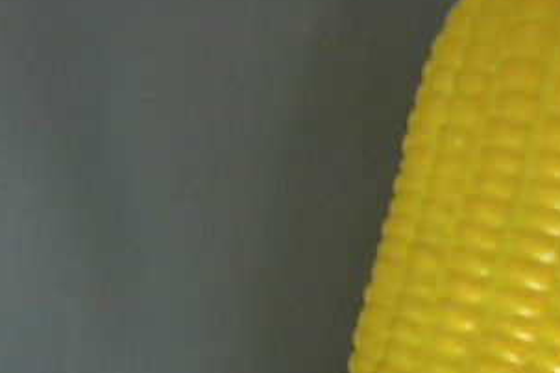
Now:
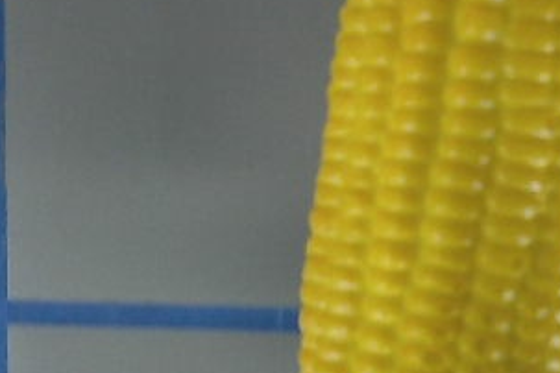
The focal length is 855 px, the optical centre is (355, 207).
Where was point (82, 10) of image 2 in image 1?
out of view
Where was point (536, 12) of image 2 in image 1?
moved
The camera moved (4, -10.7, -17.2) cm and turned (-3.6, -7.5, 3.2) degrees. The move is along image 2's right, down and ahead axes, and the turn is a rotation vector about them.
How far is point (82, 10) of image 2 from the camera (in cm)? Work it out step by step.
Match in image 1: out of view, so can't triangulate
Depth by eye ≈ 33.2 cm
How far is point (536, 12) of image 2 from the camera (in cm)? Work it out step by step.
Match in image 1: it moved, so can't triangulate
Depth by eye ≈ 12.9 cm
